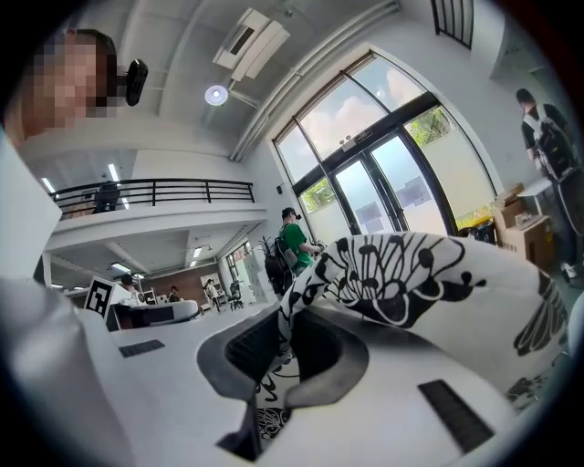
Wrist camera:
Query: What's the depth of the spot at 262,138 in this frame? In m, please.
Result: The depth at the spot at 262,138 is 3.43 m.
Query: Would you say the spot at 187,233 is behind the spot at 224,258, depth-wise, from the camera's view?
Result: no
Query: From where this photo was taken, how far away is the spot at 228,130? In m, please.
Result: Measured from the camera, the spot at 228,130 is 3.71 m away.
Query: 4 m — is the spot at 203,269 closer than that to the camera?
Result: no
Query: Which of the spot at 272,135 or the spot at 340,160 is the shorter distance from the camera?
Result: The nearer to the camera, of the spot at 272,135 and the spot at 340,160, is the spot at 340,160.
